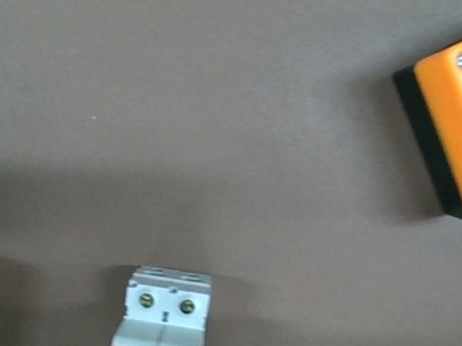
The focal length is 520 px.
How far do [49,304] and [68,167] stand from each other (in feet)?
0.236

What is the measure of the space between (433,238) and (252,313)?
0.100m

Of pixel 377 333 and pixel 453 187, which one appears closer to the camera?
pixel 453 187

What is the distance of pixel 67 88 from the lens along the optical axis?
0.255 meters

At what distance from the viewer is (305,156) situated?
0.844ft

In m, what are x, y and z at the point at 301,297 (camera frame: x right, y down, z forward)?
(0.037, 0.065, 0.261)

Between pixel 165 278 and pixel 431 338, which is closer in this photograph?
pixel 165 278

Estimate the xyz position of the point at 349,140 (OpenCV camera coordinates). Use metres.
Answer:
(0.058, -0.015, 0.257)

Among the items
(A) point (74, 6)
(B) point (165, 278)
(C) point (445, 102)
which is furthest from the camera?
(A) point (74, 6)

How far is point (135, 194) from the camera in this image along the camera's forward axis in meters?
0.258

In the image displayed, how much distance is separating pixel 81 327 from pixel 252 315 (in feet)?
0.295

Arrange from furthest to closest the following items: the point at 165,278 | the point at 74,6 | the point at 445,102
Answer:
the point at 74,6 → the point at 165,278 → the point at 445,102

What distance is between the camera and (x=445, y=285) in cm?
26.1

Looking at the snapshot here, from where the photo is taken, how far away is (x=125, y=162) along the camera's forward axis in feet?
0.843

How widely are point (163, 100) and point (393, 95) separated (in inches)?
4.40

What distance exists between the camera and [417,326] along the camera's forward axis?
0.262 metres

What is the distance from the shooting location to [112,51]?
0.255 m

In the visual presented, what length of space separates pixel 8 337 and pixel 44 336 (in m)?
0.019

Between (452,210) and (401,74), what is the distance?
0.070 meters

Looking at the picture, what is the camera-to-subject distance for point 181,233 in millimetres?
259

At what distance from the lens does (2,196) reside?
25.7 cm

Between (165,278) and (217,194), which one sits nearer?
(165,278)

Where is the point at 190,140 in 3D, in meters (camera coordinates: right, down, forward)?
(-0.020, -0.015, 0.257)
